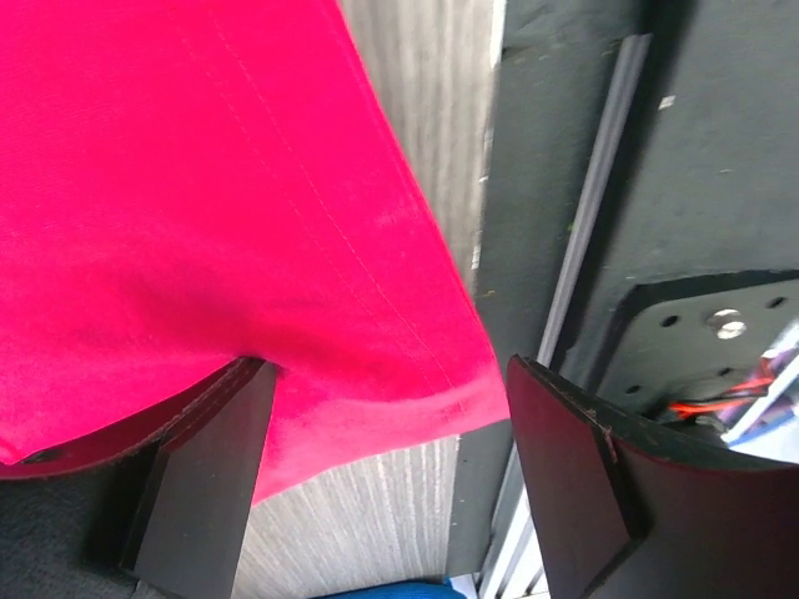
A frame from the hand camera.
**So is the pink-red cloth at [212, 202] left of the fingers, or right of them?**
Left, as far as I can tell.

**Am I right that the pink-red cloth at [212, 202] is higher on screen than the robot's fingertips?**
Yes.

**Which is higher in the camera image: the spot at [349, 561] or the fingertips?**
In the camera image, the fingertips appear higher than the spot at [349, 561].

